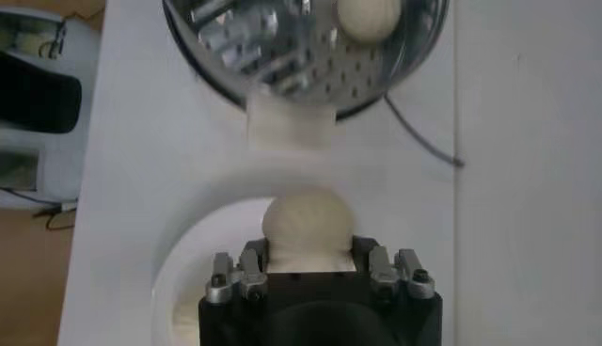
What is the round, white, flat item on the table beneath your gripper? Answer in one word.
Plate
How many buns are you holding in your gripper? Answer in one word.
One
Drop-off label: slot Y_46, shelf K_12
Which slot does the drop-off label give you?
The label gives slot Y_46.
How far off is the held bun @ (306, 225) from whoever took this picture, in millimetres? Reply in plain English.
Around 220 mm.
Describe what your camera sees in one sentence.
A black gripper holds a pale bun above a white plate on a white table, with a shiny perforated metal steamer holding another bun at the top of the view.
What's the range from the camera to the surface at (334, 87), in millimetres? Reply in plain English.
Roughly 363 mm from the viewpoint.
